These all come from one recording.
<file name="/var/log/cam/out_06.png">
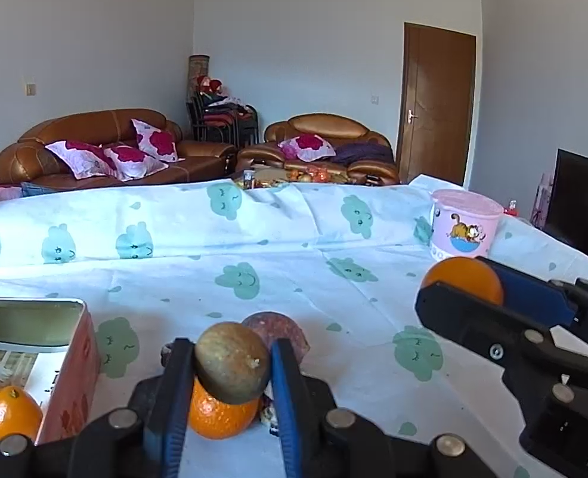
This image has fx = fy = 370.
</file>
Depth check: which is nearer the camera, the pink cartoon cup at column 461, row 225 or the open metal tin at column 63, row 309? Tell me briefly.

The open metal tin is closest.

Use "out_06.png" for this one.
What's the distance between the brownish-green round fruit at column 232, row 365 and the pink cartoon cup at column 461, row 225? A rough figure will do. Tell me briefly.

Estimated: 16 inches.

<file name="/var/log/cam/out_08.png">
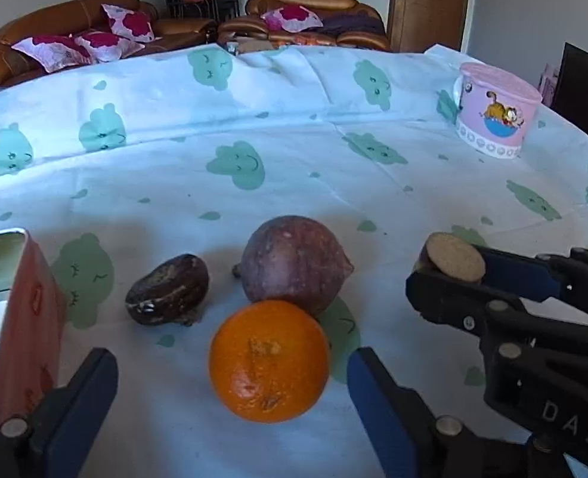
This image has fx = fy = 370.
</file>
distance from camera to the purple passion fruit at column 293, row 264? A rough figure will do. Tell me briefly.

Looks like 6 inches.

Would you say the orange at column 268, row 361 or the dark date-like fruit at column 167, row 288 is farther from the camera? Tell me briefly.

The dark date-like fruit, I'd say.

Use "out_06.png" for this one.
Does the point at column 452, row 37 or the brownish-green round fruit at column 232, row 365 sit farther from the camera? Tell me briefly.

The point at column 452, row 37, by depth.

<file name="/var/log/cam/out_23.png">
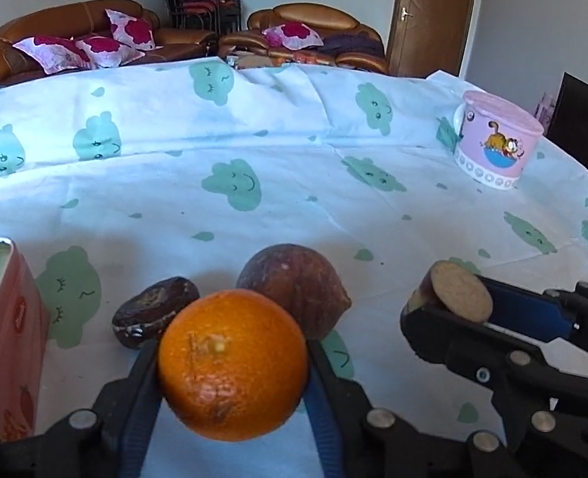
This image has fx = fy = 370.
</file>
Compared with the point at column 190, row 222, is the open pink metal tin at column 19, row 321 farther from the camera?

No.

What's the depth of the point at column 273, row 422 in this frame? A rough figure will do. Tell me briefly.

The camera is 4 inches from the point at column 273, row 422.

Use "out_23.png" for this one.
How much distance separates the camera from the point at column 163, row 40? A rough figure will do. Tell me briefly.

107 inches from the camera.

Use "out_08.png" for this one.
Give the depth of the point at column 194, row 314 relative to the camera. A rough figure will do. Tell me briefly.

It's about 7 inches away.

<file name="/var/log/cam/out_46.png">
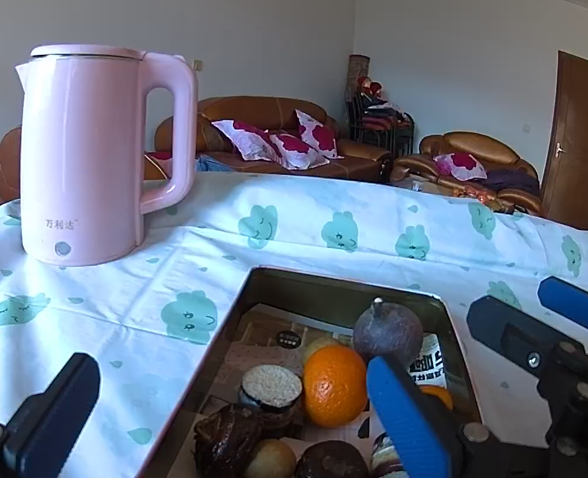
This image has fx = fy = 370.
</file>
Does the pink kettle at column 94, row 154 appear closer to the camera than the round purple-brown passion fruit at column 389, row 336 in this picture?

No.

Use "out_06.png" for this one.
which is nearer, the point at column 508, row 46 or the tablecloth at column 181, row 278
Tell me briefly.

Looks like the tablecloth at column 181, row 278.

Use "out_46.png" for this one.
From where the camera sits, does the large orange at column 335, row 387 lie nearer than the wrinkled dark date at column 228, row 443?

No.

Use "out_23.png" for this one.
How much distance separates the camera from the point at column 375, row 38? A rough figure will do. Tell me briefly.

Its depth is about 127 inches.

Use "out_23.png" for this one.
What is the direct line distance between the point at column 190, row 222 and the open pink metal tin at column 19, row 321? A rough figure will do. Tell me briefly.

Close to 5 inches.

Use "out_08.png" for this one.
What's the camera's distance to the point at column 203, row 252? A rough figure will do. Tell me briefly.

Approximately 8 inches.

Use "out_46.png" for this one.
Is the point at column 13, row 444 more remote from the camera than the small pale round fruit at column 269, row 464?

No.

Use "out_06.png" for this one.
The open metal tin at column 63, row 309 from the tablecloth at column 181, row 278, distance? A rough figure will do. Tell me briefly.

Estimated: 6 inches.

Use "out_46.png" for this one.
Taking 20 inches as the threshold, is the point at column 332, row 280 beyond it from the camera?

No.

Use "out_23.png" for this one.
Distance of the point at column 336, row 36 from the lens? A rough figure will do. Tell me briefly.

Roughly 120 inches.

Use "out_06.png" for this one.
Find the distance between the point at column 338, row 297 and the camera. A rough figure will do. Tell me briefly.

Roughly 14 inches from the viewpoint.

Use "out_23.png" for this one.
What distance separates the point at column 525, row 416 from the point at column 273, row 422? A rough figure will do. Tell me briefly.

They're about 3 inches apart.

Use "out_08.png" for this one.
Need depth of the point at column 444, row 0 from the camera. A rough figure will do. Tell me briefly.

Depth: 126 inches.

